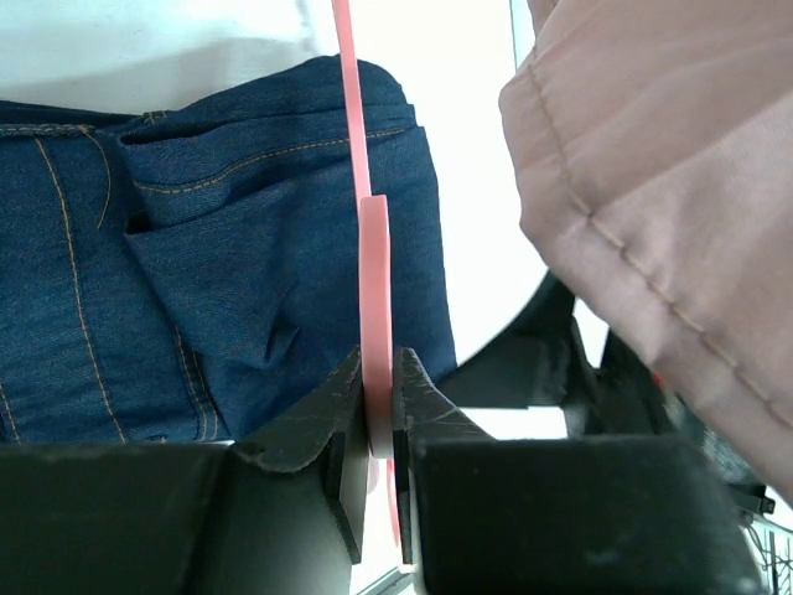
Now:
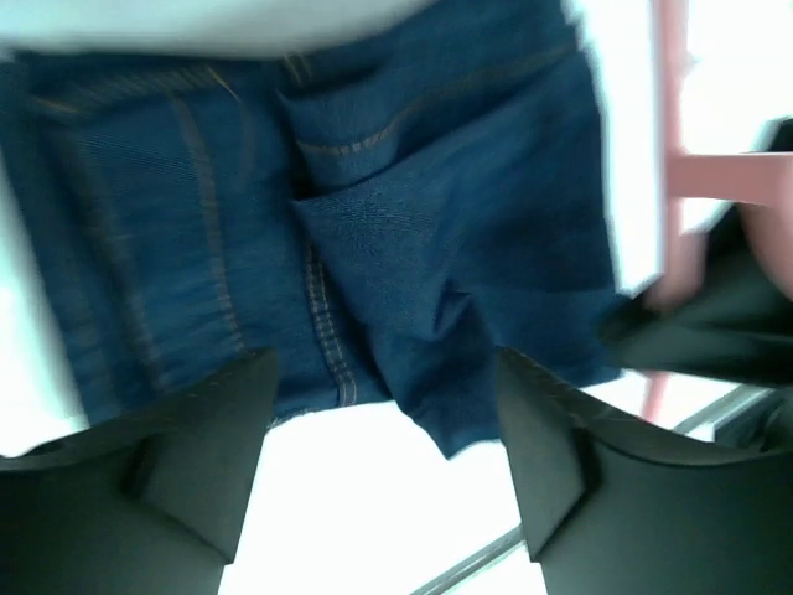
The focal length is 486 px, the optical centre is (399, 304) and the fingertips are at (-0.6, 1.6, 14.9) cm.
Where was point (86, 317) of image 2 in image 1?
out of view
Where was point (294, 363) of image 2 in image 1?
[155, 393]
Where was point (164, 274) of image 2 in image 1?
[17, 300]
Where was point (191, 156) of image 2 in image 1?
[53, 193]
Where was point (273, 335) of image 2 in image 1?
[135, 366]
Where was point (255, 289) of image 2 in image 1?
[117, 321]
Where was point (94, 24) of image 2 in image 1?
out of view
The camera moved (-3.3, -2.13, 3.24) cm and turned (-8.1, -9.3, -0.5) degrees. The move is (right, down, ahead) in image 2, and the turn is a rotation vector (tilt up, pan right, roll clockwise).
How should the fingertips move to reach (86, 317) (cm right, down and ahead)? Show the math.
Same point in image 1: out of view, so can't triangulate
Depth: about 21.1 cm
Right of the camera: about -13.8 cm
Down from the camera: about 0.6 cm
From the fingertips = (right, down, depth) - fingertips = (-13.8, 0.6, 21.1) - (-0.6, 1.6, 14.9) = (-13.2, -1.0, 6.2) cm
Between the fingers? no
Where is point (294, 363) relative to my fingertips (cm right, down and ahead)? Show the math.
Same point in image 1: (155, 393)
Lens distortion: small
Corrected for the turn = (155, 393) rotated by (8.1, 9.3, 0.5) degrees = (249, 318)
Parallax in x = 249 - 294 = -45 px
Pixels from centre = 249 - 399 = -150 px
Depth = (focal length * move right - pixels from centre * move ahead) / parallax = (486 * (-3.3) - (-150) * 3.24) / (-45) = (-1603.8 - (-486)) / (-45) = -1117.8 / (-45) = 24.8 cm
Right of the camera = (x - centre x) * depth / focal length = (294 - 399) * 24.8 / 486 = -5.4 cm
Down from the camera = (y - centre y) * depth / focal length = (363 - 304) * 24.8 / 486 = 3.0 cm
From the fingertips = (right, down, depth) - fingertips = (-5.4, 3.0, 24.8) - (-0.6, 1.6, 14.9) = (-4.8, 1.4, 9.9) cm
Between the fingers? no
